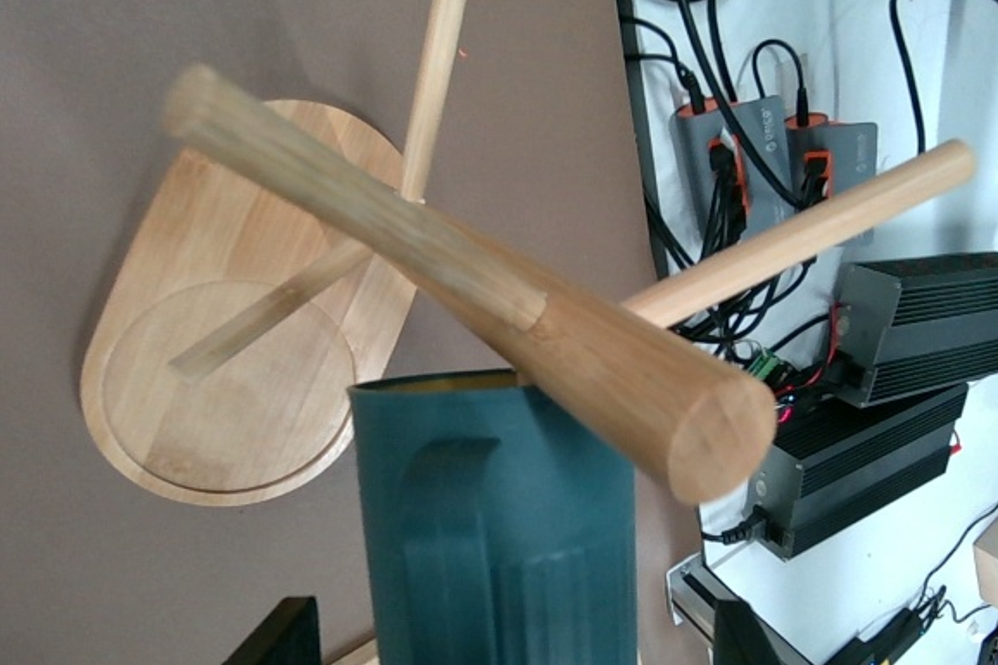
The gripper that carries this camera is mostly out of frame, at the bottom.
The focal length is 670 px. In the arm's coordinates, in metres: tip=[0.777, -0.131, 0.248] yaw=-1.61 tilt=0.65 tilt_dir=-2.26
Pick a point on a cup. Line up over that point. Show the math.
Cup: pixel (501, 567)
Going straight down, the gripper lands at: (515, 638)
Error right in the picture: about -0.002 m
Error up in the picture: about 0.023 m
Picture right, in the arm's axes = (cos(yaw), sin(yaw)) = (cos(-1.61), sin(-1.61)) = (-0.039, -0.999)
Picture up, in the arm's axes = (-sin(yaw), cos(yaw)) = (0.999, -0.039)
Move = error right * picture right + error up * picture up = -0.002 * (-0.039, -0.999) + 0.023 * (0.999, -0.039) = (0.023, 0.001) m
Goal = tip + move = (0.777, -0.131) + (0.023, 0.001) = (0.800, -0.130) m
Length of the move = sqrt(0.023^2 + 0.001^2) = 0.023 m
Lined up before moving (within 0.02 m)? 0.023 >= 0.02, so no
